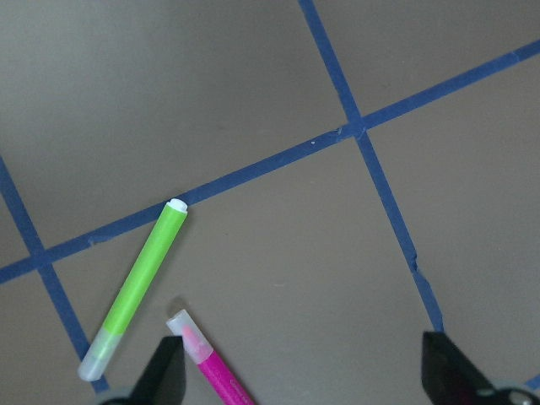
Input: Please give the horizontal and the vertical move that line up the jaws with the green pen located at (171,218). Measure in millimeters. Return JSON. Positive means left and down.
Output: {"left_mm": 79, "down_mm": -35}
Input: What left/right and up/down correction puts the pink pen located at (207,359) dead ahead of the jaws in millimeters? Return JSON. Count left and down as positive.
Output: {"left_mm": 56, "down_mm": 61}
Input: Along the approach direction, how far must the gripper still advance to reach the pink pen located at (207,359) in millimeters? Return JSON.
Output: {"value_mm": 102}
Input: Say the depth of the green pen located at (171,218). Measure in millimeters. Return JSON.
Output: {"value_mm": 262}
